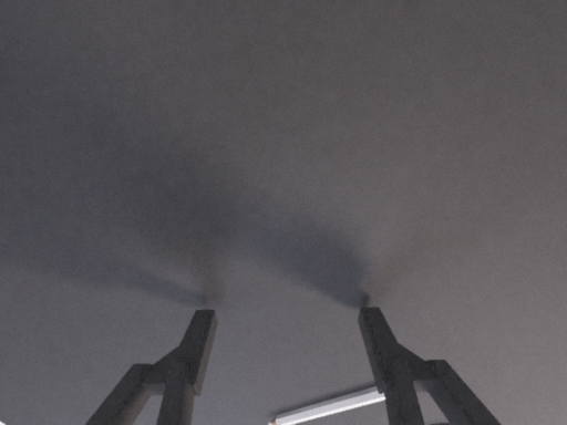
Camera-to-pencil @ x=329, y=406 range? Tell me briefly.
7.1 in, roughly.
I'd like the distance from the camera to the spot at pixel x=184, y=232. Tell me briefly.
That's 3.7 in.
depth check: the spot at pixel x=91, y=337 vs the spot at pixel x=76, y=240, which is farther
Tell me briefly.
I think the spot at pixel x=91, y=337.
Can you tell if the spot at pixel x=329, y=287 is closer to the camera than the spot at pixel x=347, y=411?
yep
How far does the spot at pixel x=340, y=292 lie from the point of view of this shot? Tell me briefly.
I'd estimate 4.5 in.
distance camera the spot at pixel x=290, y=278
Tell me briefly.
Close to 4.3 in.
